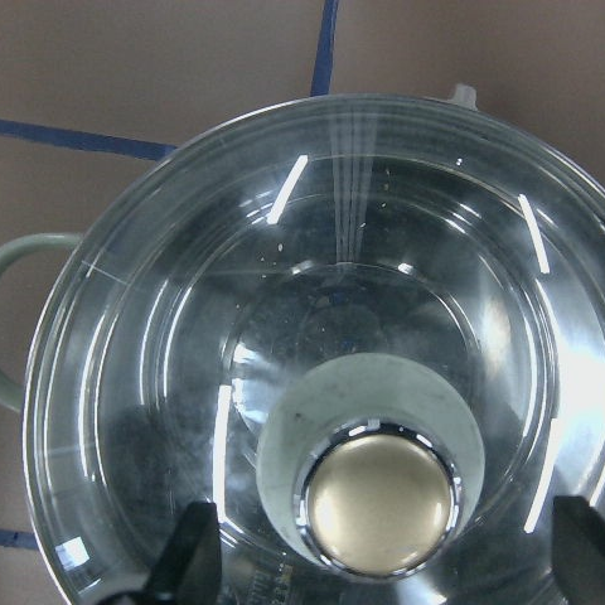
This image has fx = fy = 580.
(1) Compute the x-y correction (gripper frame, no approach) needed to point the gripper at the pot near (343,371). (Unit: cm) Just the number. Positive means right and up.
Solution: (-1.1, 3.8)
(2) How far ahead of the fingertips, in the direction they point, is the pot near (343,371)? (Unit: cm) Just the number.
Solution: 1.4
